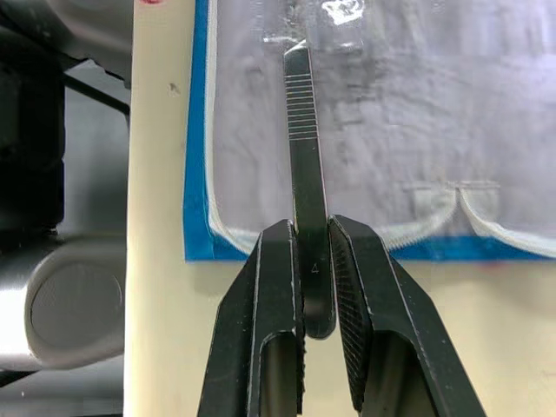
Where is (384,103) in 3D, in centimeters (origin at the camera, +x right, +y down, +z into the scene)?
(3.6, -3.5, 11.6)

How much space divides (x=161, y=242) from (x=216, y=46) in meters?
0.07

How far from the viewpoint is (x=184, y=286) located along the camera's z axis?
115mm

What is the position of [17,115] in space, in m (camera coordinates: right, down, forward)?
(-0.164, -0.056, 0.211)

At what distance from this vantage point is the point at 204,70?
119 mm

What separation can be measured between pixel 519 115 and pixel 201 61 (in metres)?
0.11

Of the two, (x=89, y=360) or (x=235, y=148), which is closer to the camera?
(x=235, y=148)

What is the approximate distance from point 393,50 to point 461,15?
0.03m

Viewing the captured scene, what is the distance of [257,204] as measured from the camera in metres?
0.11

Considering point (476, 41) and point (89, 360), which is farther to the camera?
point (89, 360)

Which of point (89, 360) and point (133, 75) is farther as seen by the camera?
point (89, 360)

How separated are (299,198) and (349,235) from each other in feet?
0.09

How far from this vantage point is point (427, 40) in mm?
120

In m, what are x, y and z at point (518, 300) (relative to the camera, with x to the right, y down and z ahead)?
(0.081, 0.032, 0.115)

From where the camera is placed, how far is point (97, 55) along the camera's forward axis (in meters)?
0.27

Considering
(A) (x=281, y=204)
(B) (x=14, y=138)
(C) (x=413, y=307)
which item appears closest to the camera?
(C) (x=413, y=307)

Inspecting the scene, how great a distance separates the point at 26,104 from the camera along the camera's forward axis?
0.718ft

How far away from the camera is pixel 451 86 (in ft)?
0.39

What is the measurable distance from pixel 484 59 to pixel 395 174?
5.3cm

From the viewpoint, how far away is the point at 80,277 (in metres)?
0.23

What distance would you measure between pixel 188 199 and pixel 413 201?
0.07 m

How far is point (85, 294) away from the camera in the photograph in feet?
0.75

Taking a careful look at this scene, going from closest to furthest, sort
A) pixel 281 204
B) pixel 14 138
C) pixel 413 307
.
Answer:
pixel 413 307
pixel 281 204
pixel 14 138
